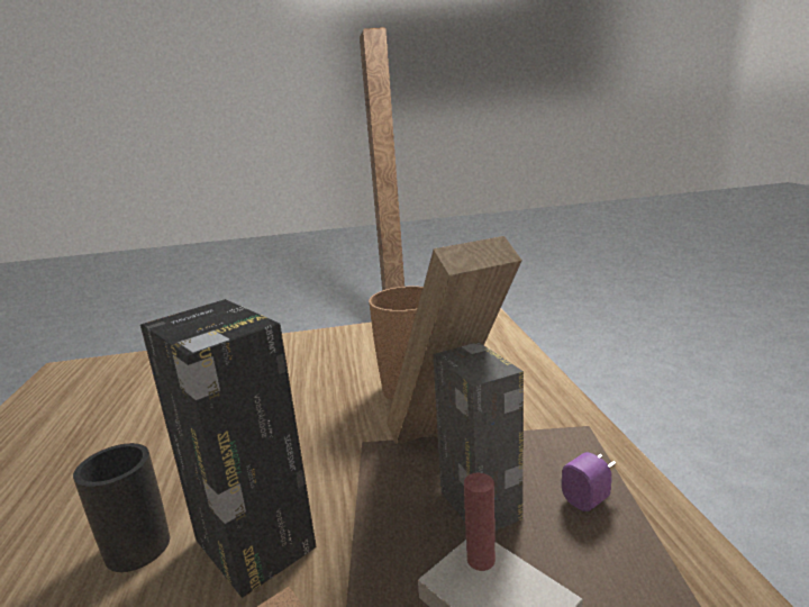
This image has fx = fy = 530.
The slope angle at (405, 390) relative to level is 90 degrees.
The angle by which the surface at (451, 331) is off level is 58 degrees.
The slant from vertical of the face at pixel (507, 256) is 57 degrees.
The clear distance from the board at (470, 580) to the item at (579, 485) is 3.3 inches.
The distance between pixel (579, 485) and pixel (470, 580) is 4.9 inches.
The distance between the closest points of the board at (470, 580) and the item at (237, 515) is 3.7 inches.
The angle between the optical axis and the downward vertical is 70 degrees.
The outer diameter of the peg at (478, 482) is 0.8 inches.
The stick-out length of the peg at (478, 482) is 2.6 inches.
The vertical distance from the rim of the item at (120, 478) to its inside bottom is 3.0 inches.
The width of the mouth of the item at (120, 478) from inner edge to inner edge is 1.7 inches.
